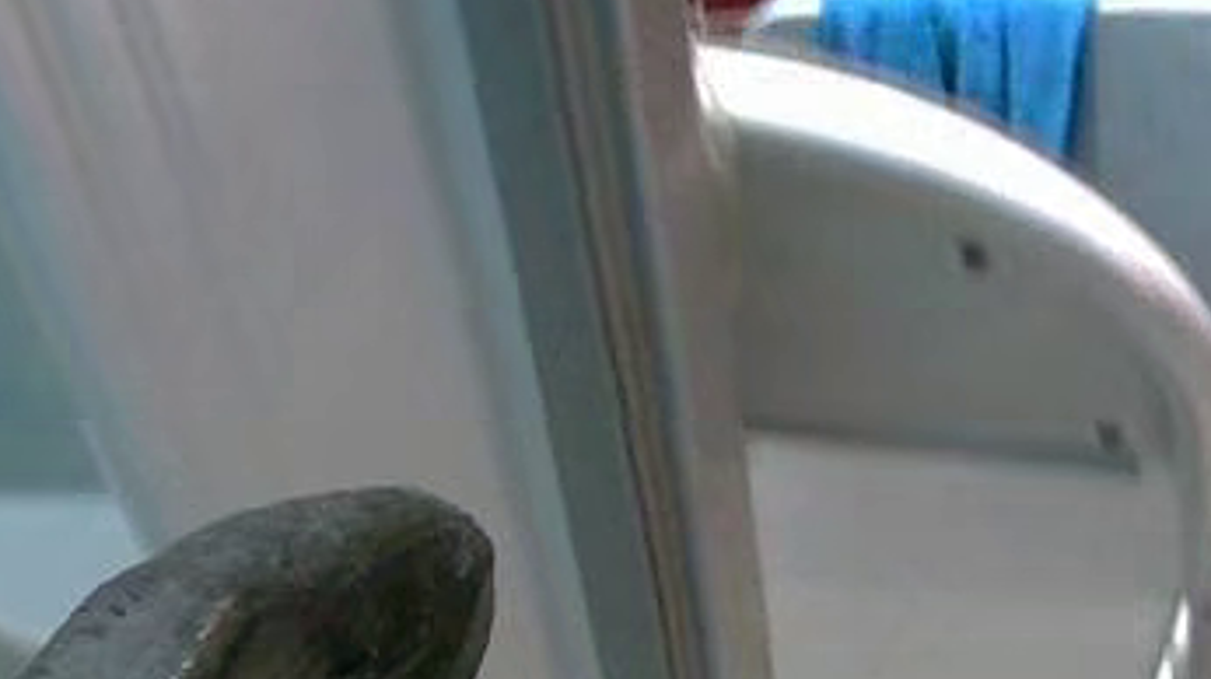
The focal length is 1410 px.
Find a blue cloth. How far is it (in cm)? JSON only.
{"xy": [995, 40], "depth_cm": 66.0}
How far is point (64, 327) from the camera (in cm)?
22.5
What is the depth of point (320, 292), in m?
0.249
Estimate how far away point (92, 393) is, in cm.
23.1
